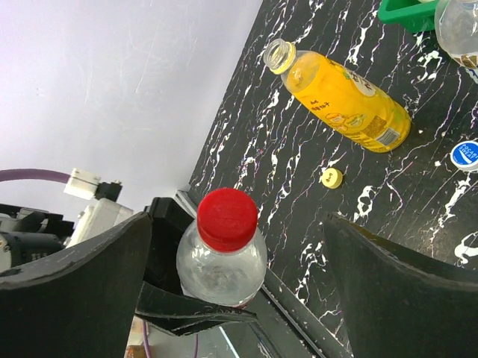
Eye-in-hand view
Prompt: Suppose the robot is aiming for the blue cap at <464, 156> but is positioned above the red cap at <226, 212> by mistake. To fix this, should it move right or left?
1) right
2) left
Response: 1)

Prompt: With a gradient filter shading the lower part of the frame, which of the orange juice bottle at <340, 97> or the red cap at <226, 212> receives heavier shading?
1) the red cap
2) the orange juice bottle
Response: 1)

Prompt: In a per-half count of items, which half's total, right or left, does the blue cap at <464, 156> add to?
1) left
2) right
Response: 2)

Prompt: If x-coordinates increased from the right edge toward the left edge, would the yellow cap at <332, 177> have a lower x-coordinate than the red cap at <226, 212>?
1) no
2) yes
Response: 2)

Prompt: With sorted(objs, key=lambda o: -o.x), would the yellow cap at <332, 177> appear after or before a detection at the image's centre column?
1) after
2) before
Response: 2)

